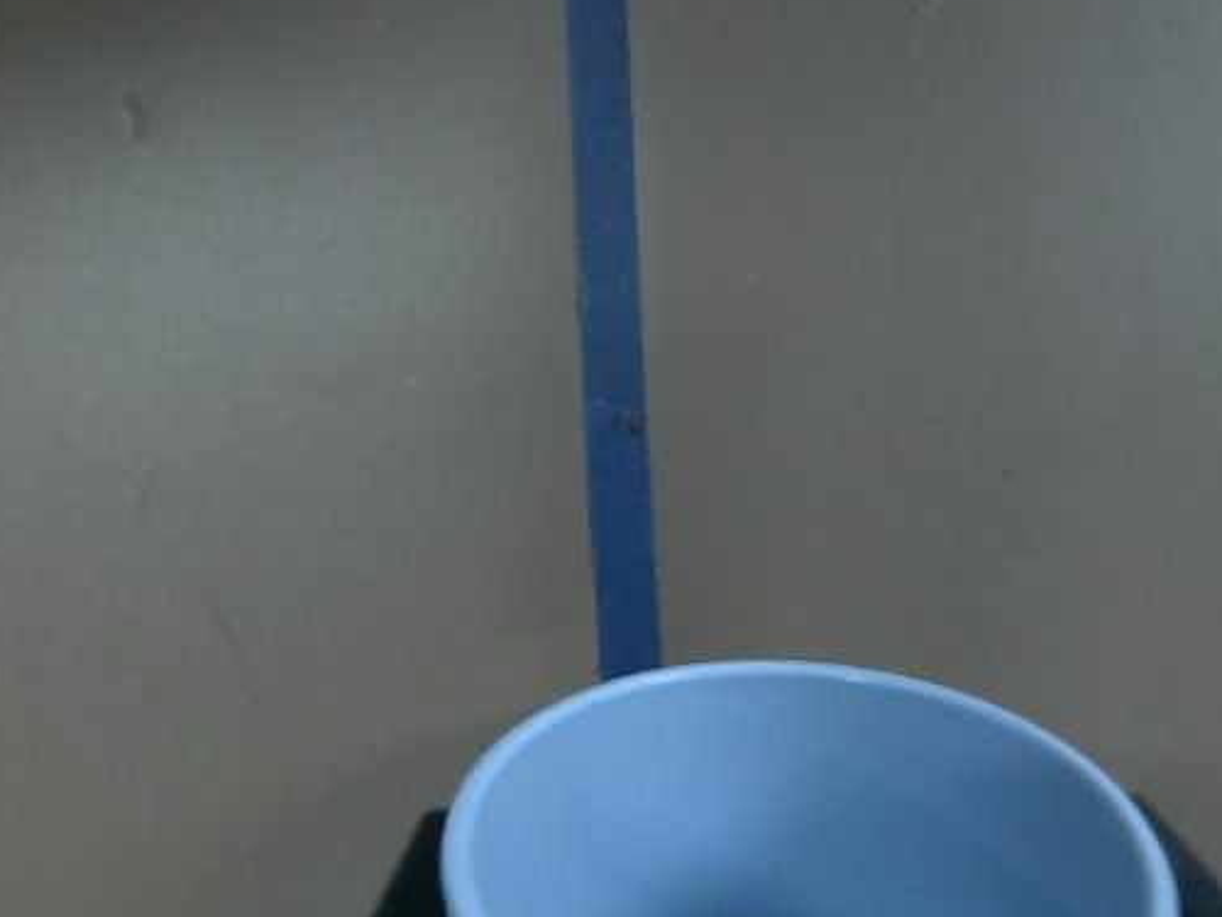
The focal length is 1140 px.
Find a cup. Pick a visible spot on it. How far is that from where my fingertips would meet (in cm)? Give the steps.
Where the fingertips would meet: pixel (778, 843), depth ≈ 16.0 cm
Cup: pixel (707, 839), depth ≈ 15.2 cm
Ahead = object depth - fingertip depth = 15.2 - 16.0 = -0.8 cm
Right of the fingertips ≈ -1.0 cm
Down from the fingertips ≈ -0.3 cm
Distance = √(ahead² + right² + down²) = √((-0.8)² + (-1.0)² + (-0.3)²) = 1.3 cm
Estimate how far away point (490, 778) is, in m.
0.150
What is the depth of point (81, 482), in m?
0.175
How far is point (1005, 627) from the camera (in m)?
0.188
